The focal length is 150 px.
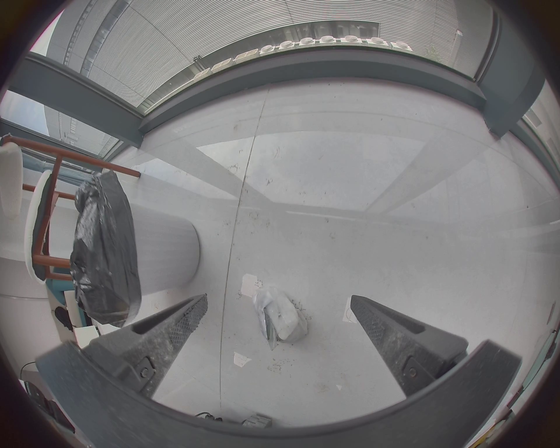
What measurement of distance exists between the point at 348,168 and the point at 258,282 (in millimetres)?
259

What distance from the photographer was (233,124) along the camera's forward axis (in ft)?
1.119

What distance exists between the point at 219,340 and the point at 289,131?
0.484m

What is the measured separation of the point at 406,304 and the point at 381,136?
0.978ft

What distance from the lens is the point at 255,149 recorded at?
0.306m

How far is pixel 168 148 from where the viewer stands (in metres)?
0.439

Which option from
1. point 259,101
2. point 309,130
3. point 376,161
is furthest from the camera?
point 259,101

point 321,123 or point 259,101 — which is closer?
point 321,123

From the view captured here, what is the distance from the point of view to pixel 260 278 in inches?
10.54

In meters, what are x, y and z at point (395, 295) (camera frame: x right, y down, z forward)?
(0.187, 0.113, 0.191)

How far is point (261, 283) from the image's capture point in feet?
0.873

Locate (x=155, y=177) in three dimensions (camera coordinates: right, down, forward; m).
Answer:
(-0.443, -0.172, 0.442)

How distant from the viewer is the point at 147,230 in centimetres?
20.2

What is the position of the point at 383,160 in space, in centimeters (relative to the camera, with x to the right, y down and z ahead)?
(18.3, -11.2, 22.0)

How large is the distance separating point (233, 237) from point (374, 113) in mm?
384

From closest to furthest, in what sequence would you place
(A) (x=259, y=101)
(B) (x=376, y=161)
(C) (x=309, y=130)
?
(B) (x=376, y=161), (C) (x=309, y=130), (A) (x=259, y=101)

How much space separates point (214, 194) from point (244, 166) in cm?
9.3

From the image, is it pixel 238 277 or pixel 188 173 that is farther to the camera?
pixel 188 173

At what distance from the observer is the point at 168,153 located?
0.432 m

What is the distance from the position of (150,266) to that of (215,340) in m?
0.229

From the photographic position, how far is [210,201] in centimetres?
32.9

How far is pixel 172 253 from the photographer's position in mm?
242

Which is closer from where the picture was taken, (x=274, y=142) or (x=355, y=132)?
(x=355, y=132)
